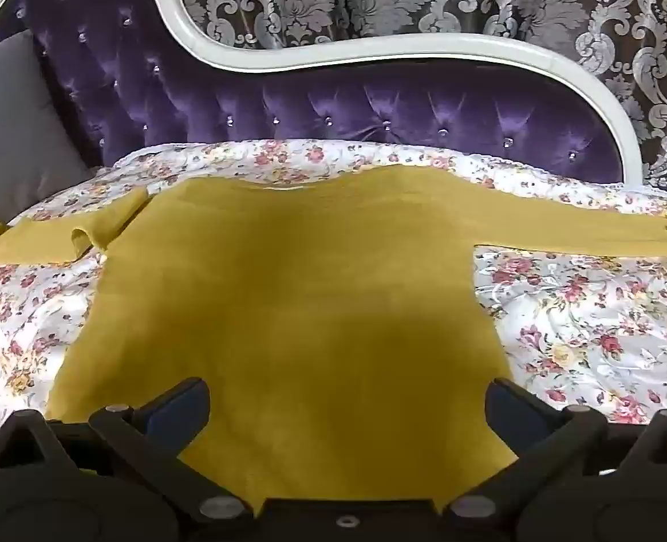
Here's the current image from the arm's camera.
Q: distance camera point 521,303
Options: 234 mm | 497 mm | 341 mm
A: 341 mm
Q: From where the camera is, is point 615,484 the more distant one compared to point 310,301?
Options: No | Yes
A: No
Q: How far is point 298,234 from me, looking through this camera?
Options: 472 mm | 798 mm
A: 472 mm
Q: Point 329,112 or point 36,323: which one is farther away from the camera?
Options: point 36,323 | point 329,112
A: point 329,112
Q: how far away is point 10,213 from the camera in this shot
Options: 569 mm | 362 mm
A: 569 mm
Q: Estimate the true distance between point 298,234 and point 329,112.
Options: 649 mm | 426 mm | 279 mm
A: 279 mm
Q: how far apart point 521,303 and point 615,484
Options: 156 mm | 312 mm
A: 312 mm
